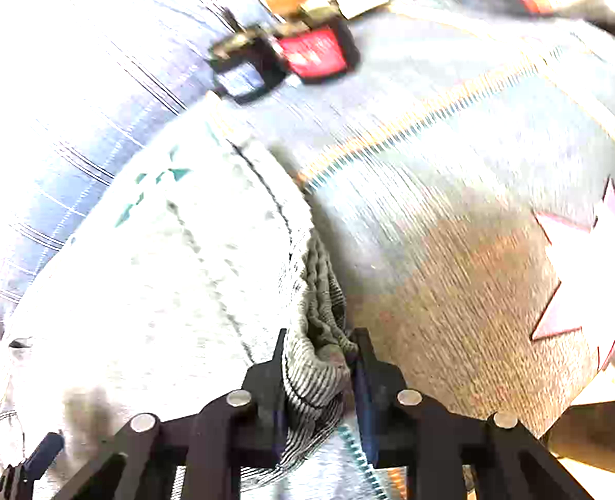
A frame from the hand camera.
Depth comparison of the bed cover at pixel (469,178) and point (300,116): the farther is point (300,116).
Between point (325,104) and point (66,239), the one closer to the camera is point (325,104).
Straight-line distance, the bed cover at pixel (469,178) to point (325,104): 12.2 centimeters.
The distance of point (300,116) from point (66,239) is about 45.6 centimeters.
